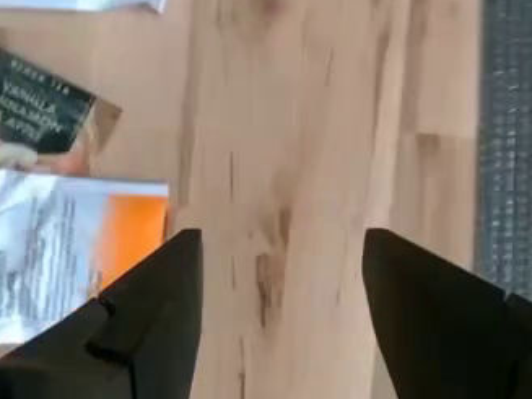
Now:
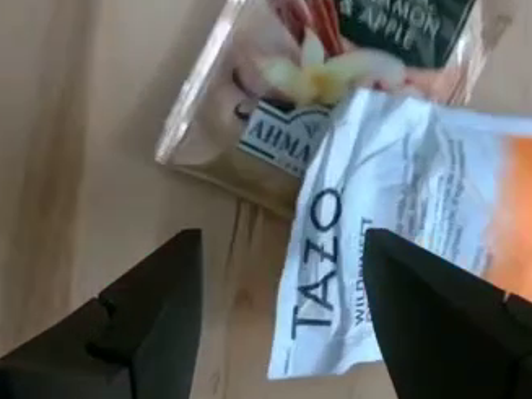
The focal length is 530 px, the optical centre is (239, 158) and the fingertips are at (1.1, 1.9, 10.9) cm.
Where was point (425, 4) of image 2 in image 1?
[52, 113]
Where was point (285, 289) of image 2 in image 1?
out of view
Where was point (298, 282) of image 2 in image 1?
out of view
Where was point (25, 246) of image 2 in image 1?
out of view
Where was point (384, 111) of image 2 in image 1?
[15, 182]
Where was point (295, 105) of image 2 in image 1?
out of view
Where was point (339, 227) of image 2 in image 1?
out of view
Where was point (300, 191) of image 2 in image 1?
out of view
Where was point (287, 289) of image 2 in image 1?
out of view
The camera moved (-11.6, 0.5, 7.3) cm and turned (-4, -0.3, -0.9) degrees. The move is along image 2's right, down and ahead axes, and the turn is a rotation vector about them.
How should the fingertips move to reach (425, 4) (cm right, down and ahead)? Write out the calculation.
Same point in image 1: (52, 113)
Lens distortion: small
Corrected for the turn = (52, 113) rotated by (4, 0.3, 0.9) degrees = (55, 73)
Disparity in x = 55 - 425 = -370 px
Pixels from centre = 55 - 239 = -184 px
Depth = (focal length × move right - pixels from centre × move ahead) / disparity = (530 × (-11.6) - (-184) × 7.3) / (-370) = (-6148 - (-1343.2)) / (-370) = -4804.8 / (-370) = 13.0 cm
Right of the camera = (x - centre x) × depth / focal length = (425 - 239) × 13.0 / 530 = 4.6 cm
Down from the camera = (y - centre y) × depth / focal length = (4 - 158) × 13.0 / 530 = -3.8 cm
Offset = (right, down, depth) - fingertips = (4.6, -3.8, 13.0) - (1.1, 1.9, 10.9) = (3.5, -5.7, 2.1) cm
Between the fingers? no
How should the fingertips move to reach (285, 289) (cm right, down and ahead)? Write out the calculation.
Same point in image 1: out of view, so can't triangulate
Depth by eye ≈ 11.9 cm
Right of the camera = (x - centre x) × depth / focal length = (285 - 239) × 11.9 / 530 = 1.0 cm
Down from the camera = (y - centre y) × depth / focal length = (289 - 158) × 11.9 / 530 = 2.9 cm
Offset = (right, down, depth) - fingertips = (1.0, 2.9, 11.9) - (1.1, 1.9, 10.9) = (-0.1, 1.0, 1.0) cm
Between the fingers? maybe
